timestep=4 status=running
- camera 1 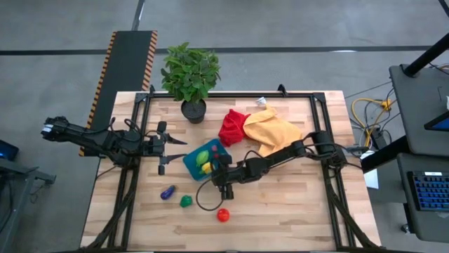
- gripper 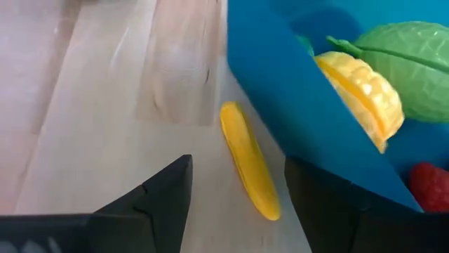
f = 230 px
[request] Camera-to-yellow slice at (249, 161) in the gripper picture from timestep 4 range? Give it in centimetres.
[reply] 11.5 cm.
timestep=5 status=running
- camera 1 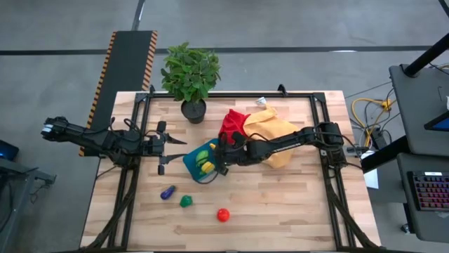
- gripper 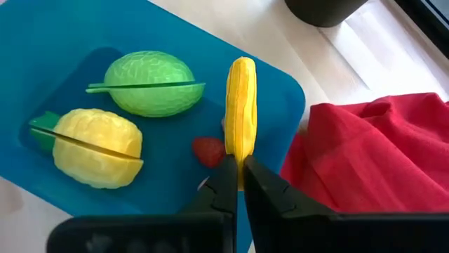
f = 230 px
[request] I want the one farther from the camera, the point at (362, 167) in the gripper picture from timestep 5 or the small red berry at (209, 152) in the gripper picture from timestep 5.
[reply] The small red berry at (209, 152) in the gripper picture from timestep 5.
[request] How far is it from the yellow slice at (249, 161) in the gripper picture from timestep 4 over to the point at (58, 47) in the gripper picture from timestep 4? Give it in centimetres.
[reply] 12.7 cm.
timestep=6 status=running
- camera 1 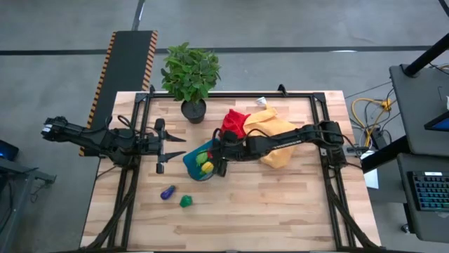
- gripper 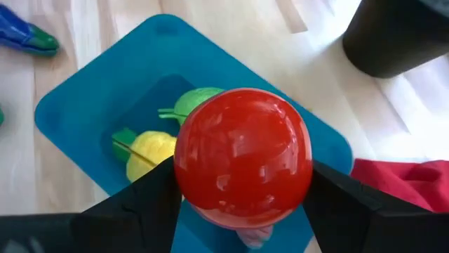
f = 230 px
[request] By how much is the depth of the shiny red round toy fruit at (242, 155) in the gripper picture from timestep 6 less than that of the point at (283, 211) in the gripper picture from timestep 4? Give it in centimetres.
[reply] 4.6 cm.
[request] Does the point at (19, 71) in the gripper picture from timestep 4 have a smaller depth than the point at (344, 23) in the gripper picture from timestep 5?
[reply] Yes.
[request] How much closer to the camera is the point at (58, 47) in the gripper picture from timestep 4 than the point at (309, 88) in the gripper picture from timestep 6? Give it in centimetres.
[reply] 12.4 cm.
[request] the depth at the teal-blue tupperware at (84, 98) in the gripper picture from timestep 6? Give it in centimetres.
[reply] 16.0 cm.
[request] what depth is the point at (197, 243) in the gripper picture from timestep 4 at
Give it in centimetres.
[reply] 11.1 cm.
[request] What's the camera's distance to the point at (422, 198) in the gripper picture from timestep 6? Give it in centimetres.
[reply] 15.6 cm.
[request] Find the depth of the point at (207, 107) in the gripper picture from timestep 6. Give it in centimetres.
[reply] 8.5 cm.
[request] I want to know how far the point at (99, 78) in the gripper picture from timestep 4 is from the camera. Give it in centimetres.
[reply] 12.9 cm.
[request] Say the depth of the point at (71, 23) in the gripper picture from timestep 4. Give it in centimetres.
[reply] 13.7 cm.
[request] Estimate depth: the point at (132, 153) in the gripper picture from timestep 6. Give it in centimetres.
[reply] 16.6 cm.
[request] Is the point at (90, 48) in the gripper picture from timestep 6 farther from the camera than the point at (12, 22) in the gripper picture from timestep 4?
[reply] Yes.
